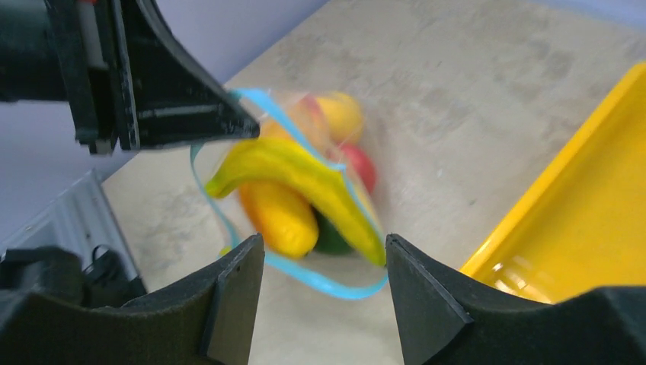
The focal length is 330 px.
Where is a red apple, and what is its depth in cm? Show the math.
Pixel: (350, 153)
Opposite edges: (348, 143), (375, 184)
Span in the image = sqrt((375 - 348)^2 + (184 - 143)^2) = 49 px
Actual span ≈ 5.7 cm
Depth = focal length * actual span / span in the image = 330 * 5.7 / 49 = 38.4 cm
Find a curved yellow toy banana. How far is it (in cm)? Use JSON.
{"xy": [263, 159], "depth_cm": 25.0}
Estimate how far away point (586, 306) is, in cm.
3.9
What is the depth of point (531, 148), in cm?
38.4
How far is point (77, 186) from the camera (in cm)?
58.5
